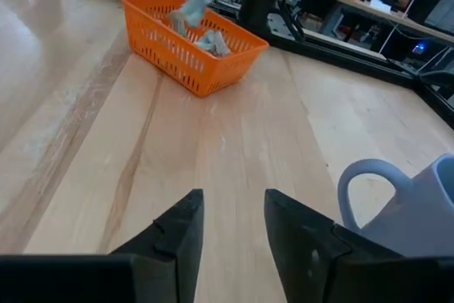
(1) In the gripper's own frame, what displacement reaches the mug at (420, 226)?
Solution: 9.8 cm right / 2.7 cm down / 1.9 cm forward.
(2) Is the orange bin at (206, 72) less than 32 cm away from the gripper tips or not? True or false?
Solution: True.
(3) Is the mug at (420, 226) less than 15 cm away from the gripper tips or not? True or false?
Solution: True.
